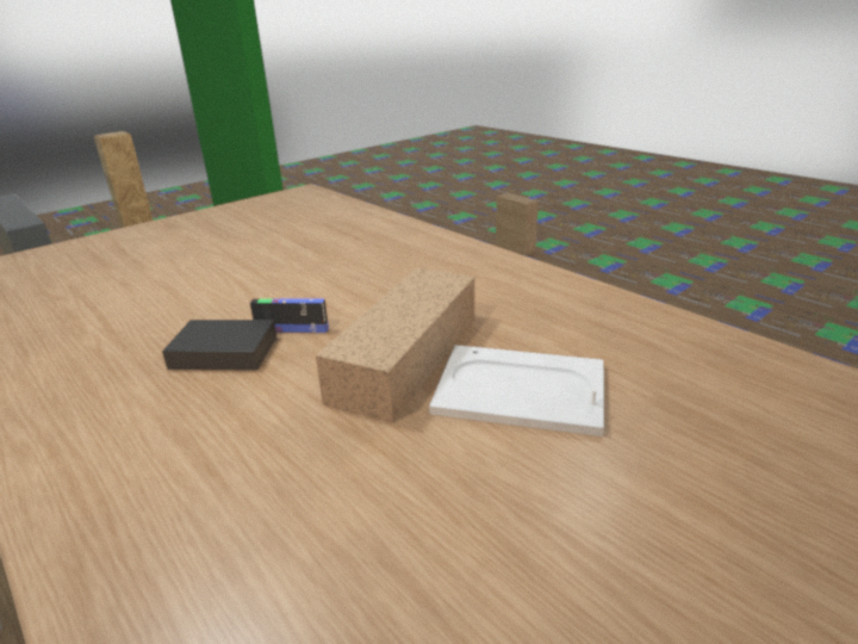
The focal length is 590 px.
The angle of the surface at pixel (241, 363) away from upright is 1 degree.
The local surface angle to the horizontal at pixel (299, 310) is 90 degrees.
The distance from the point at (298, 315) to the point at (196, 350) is 11.1 cm.
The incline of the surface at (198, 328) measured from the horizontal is 0 degrees.
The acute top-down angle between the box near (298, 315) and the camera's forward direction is 85 degrees.
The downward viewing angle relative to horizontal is 28 degrees.
